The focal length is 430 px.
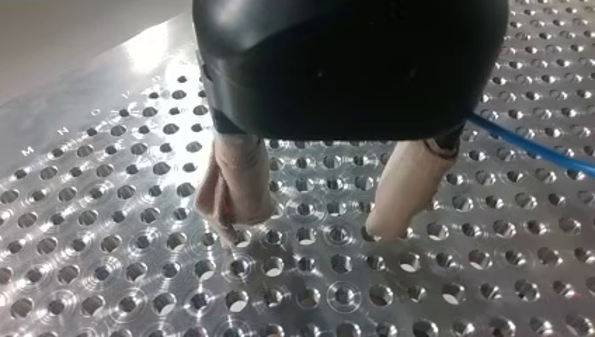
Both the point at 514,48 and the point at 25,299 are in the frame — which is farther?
the point at 514,48

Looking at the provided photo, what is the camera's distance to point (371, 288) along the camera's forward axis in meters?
0.17

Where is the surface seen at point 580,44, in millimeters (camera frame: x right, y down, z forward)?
(172, -85, 264)

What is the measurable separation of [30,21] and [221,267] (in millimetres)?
257

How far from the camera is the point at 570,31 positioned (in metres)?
0.27

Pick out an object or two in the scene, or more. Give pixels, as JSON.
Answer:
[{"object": "blue cable", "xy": [532, 149]}]

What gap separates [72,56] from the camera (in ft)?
0.91

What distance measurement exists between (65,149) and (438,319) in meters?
0.20

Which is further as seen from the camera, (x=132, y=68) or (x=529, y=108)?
(x=132, y=68)

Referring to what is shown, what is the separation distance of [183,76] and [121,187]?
0.09 metres

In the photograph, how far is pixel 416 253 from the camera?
0.18 m

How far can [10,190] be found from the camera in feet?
0.67

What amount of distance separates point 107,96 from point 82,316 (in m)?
0.14

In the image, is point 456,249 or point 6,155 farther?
point 6,155

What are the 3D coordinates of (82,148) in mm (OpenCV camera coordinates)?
(-114, -17, 222)

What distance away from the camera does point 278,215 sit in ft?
0.63

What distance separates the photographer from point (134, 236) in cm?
18.7

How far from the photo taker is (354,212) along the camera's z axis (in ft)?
0.63
